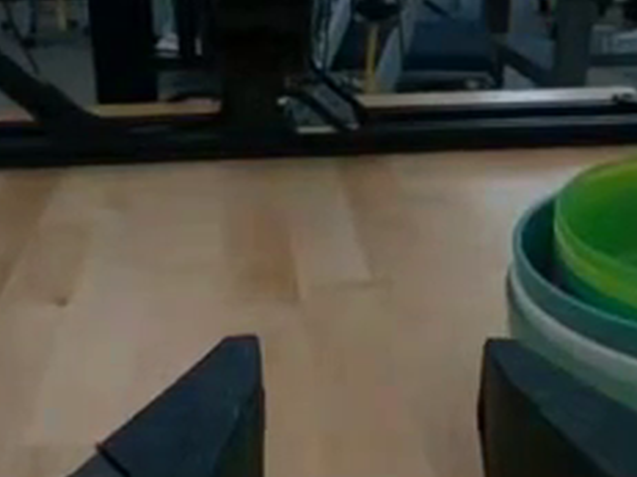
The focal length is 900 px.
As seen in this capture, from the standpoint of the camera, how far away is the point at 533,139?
2.505ft

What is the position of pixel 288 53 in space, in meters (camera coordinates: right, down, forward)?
(-0.025, -0.146, 0.707)

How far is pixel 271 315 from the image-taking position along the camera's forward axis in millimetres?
482

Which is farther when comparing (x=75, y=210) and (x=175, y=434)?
(x=75, y=210)

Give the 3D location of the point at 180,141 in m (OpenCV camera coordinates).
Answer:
(-0.112, -0.078, 0.719)

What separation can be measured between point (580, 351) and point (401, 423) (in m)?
0.106

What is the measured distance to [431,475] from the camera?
36.3 cm

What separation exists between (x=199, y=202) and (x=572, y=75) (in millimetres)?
1808

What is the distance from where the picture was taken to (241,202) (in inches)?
25.05

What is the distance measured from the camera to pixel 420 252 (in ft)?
1.833

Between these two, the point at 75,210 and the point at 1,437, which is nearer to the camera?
the point at 1,437

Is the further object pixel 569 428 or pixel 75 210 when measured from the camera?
pixel 75 210

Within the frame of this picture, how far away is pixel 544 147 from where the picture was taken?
753 mm

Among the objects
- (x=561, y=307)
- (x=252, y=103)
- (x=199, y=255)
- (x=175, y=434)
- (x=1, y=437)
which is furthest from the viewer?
(x=252, y=103)

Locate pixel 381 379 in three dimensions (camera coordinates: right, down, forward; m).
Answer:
(0.029, 0.066, 0.429)

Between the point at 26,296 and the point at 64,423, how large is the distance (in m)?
0.129

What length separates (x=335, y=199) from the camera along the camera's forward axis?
643 mm

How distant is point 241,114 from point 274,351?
0.317 metres

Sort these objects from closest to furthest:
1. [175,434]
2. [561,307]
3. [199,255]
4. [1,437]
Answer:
[175,434], [561,307], [1,437], [199,255]

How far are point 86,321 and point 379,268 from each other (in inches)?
6.81

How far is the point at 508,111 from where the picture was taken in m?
0.808

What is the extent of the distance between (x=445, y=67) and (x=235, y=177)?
177.6cm

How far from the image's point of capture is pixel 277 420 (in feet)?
1.303
